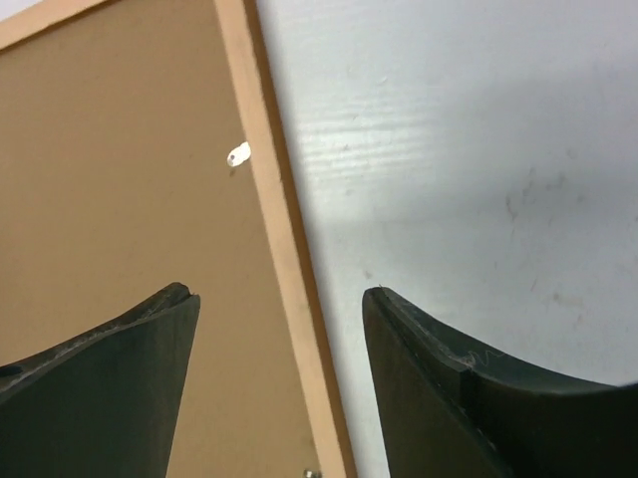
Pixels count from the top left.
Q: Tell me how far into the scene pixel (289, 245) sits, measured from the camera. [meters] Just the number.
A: 0.242
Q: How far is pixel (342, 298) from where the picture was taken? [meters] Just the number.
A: 0.249
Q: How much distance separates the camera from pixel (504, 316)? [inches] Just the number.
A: 9.0
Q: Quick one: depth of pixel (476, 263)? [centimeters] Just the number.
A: 22.7
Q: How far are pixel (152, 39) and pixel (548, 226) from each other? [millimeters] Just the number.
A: 237
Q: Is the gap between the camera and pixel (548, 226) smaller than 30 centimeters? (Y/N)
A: Y.
